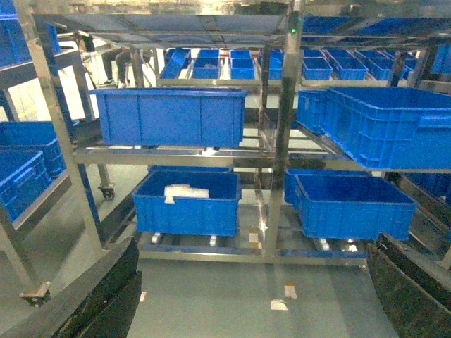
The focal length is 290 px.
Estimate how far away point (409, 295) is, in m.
0.083
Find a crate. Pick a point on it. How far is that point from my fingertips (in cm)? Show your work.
Where the fingertips would meet: pixel (257, 240), depth ≈ 10.0 cm
Crate: pixel (210, 216), depth ≈ 112.8 cm
Forward = object depth - fingertip depth = 112.8 - 10.0 = 102.8 cm
Right of the fingertips ≈ -9.5 cm
Down from the fingertips ≈ 13.6 cm
Total distance = √(forward² + right² + down²) = √(102.8² + (-9.5)² + 13.6²) = 104.1 cm
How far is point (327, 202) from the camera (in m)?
1.093
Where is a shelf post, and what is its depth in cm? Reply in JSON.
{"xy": [292, 49], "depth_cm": 71.4}
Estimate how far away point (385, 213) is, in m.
1.101
